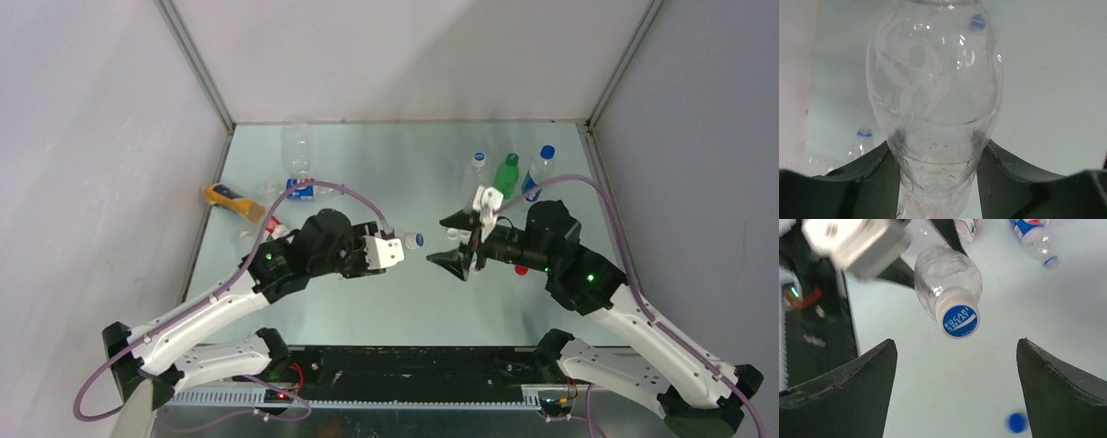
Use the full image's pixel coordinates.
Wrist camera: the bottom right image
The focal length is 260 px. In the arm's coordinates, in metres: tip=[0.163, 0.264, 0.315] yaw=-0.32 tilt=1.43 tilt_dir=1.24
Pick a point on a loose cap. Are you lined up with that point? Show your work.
Loose cap: at (1015, 422)
Where the gripper would land if it went straight down: (943, 424)
Gap right in the image ≈ 0.114 m
Gap up in the image ≈ 0.003 m
Image right, in the arm's axes = (cos(yaw), sin(yaw)) = (cos(-0.32), sin(-0.32)) = (0.949, -0.315)
Image up, in the arm's axes = (-sin(yaw), cos(yaw)) = (0.315, 0.949)
Move = gap right × image right + gap up × image up = 0.114 × (0.949, -0.315) + 0.003 × (0.315, 0.949) = (0.109, -0.033) m
Target = tip + move = (0.163, 0.264) + (0.109, -0.033) = (0.272, 0.231) m
Distance to move = √(0.109² + (-0.033)²) = 0.114 m
Lined up (within 0.02 m)? 0.114 ≥ 0.02, so no
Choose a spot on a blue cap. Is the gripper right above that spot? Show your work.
Blue cap: at (960, 319)
Where the gripper would land if it went straight down: (943, 424)
Gap right in the image ≈ 0.004 m
Gap up in the image ≈ 0.027 m
Image right, in the arm's axes = (cos(yaw), sin(yaw)) = (cos(-0.32), sin(-0.32)) = (0.949, -0.315)
Image up, in the arm's axes = (-sin(yaw), cos(yaw)) = (0.315, 0.949)
Move = gap right × image right + gap up × image up = 0.004 × (0.949, -0.315) + 0.027 × (0.315, 0.949) = (0.012, 0.024) m
Target = tip + move = (0.163, 0.264) + (0.012, 0.024) = (0.175, 0.288) m
Distance to move = √(0.012² + 0.024²) = 0.027 m
Lined up (within 0.02 m)? 0.027 ≥ 0.02, so no
